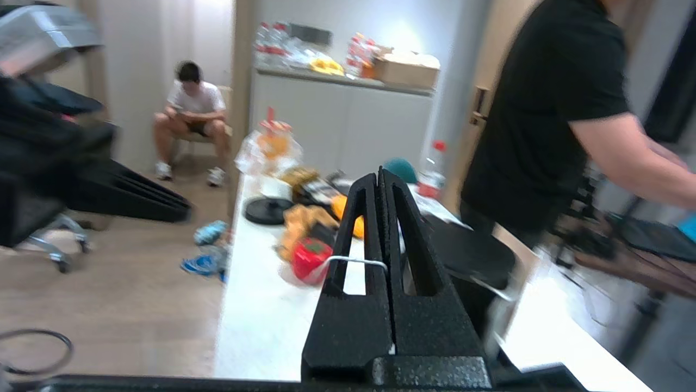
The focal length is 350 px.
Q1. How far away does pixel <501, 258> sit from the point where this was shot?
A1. 39 centimetres

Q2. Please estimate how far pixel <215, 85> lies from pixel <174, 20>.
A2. 64 centimetres

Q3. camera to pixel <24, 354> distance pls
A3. 135 centimetres

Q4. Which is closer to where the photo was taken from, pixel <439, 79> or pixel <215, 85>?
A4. Pixel <439, 79>

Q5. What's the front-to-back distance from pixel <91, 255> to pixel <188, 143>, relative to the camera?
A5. 164 centimetres

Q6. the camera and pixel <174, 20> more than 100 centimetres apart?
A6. Yes

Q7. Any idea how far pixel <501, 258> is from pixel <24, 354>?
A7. 181 centimetres

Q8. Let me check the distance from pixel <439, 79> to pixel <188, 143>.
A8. 266 centimetres

